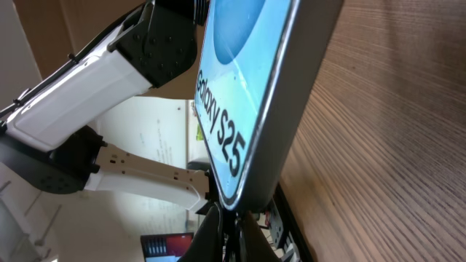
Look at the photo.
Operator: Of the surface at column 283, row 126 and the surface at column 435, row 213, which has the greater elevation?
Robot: surface at column 283, row 126
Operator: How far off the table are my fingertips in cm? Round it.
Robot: 17
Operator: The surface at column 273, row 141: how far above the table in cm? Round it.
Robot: 17
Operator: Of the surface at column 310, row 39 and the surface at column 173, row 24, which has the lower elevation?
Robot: surface at column 310, row 39
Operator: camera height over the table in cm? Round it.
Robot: 18
